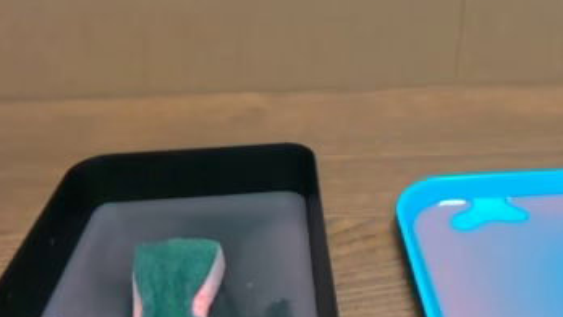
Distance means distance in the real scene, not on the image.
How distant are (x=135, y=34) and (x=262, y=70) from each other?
0.488ft

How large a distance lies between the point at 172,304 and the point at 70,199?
0.145 meters

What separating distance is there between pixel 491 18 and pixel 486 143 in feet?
0.571

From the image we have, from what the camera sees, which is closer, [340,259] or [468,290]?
[468,290]

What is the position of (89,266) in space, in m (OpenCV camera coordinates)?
(-0.132, 0.075, 0.374)

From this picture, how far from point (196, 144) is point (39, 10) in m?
0.252

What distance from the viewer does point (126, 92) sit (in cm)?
64.6

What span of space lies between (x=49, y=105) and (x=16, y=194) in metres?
0.190

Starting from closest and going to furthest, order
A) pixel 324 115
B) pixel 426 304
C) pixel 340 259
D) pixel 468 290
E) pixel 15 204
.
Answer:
pixel 426 304 → pixel 468 290 → pixel 340 259 → pixel 15 204 → pixel 324 115

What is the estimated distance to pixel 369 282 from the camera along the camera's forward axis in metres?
0.338

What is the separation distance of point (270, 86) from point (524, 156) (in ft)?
0.981

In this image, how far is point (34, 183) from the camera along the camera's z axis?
47.9 cm

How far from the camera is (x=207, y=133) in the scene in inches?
21.35

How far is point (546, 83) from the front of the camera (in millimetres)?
593

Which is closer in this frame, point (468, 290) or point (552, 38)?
point (468, 290)

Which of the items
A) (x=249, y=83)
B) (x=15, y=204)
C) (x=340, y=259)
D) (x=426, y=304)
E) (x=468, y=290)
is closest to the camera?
(x=426, y=304)

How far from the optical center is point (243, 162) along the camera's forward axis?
418 mm

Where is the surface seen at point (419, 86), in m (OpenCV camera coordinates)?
(0.165, -0.085, 0.613)

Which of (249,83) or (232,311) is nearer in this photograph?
(232,311)

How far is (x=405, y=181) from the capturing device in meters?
0.438

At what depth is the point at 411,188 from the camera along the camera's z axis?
0.394 m

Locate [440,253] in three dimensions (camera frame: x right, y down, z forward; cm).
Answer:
(11.0, 6.5, 35.4)

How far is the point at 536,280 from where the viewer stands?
1.061ft
